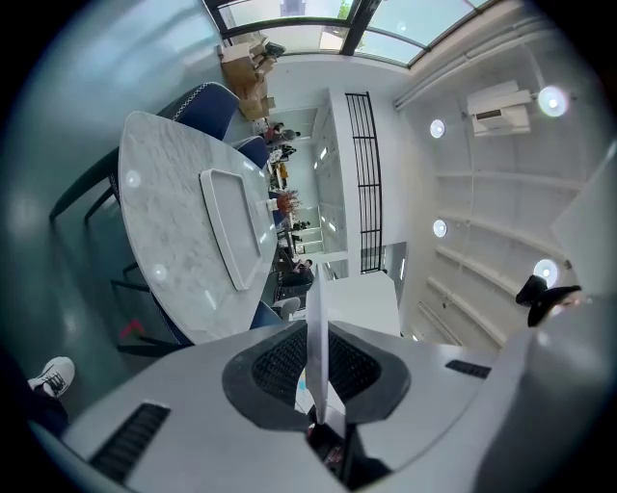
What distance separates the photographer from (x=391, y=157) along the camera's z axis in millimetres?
3701

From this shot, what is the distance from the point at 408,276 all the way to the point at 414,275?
260 mm

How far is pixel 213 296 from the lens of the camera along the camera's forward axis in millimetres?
313

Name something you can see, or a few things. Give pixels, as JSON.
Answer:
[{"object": "plate", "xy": [315, 337]}]

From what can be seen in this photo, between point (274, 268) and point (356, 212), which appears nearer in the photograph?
point (274, 268)

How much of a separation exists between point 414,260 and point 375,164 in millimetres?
3677

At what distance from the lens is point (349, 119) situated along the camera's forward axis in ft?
10.94

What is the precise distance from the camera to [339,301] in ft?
10.93

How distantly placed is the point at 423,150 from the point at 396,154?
1.05m

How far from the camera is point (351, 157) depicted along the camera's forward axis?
12.188ft

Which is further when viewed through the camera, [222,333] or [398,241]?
[398,241]

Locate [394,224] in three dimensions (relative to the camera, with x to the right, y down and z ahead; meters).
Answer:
(2.808, -0.794, 4.479)

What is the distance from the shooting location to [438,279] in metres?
4.30

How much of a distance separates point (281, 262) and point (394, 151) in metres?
4.60

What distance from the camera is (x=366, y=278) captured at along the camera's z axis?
3.95 metres

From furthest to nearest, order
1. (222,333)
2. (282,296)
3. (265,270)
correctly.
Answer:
(282,296) > (265,270) > (222,333)

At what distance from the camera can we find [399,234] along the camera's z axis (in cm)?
460.4

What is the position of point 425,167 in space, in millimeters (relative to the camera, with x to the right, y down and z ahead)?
(3756, -2681, 3688)
